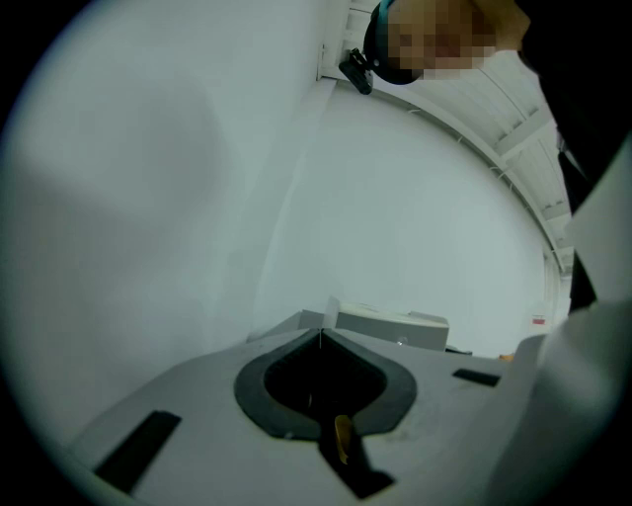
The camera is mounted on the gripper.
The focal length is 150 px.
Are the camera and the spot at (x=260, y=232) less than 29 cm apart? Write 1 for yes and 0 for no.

0

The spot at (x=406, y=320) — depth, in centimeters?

I'd say 22.2 cm.

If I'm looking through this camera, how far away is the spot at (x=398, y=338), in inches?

It's about 8.4 in away.

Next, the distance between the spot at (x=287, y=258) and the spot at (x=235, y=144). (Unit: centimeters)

It's about 42.0 cm.

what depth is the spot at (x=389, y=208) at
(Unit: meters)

The spot at (x=389, y=208) sits about 0.629 m away.

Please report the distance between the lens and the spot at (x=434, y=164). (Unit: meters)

Close to 0.732 m.

